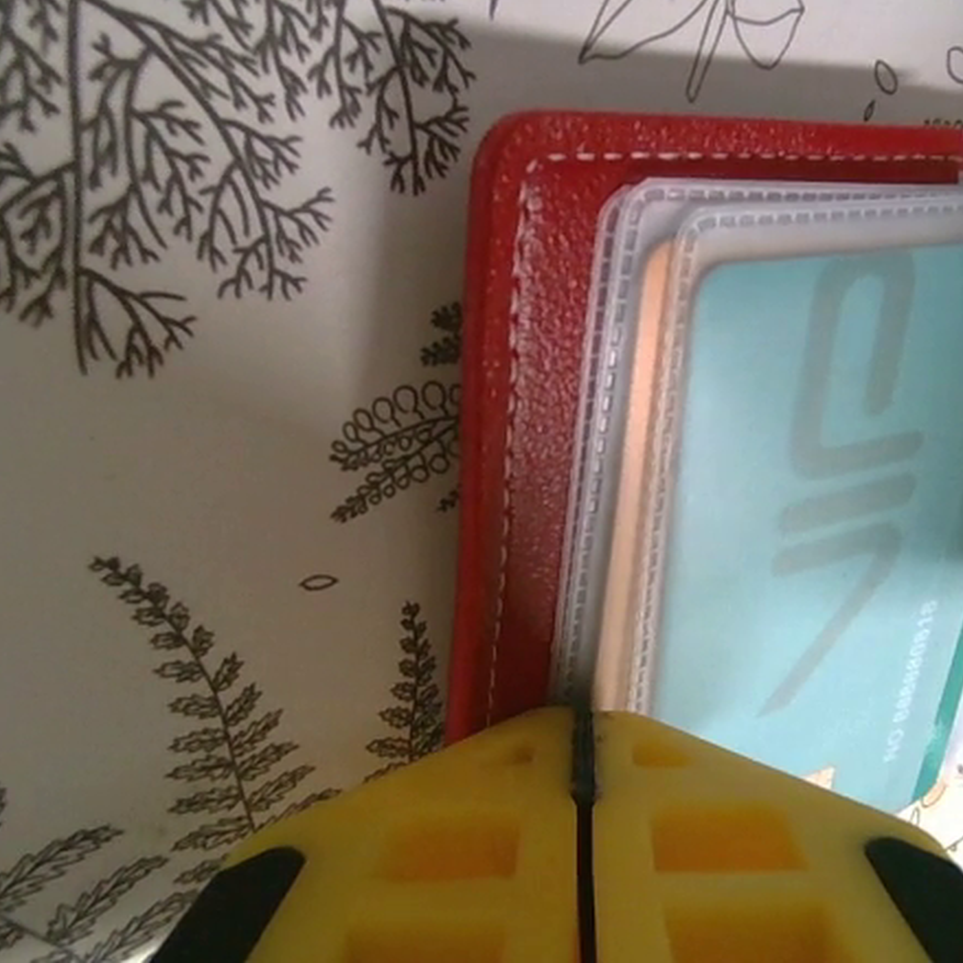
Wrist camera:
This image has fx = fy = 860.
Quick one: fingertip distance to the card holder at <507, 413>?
42mm
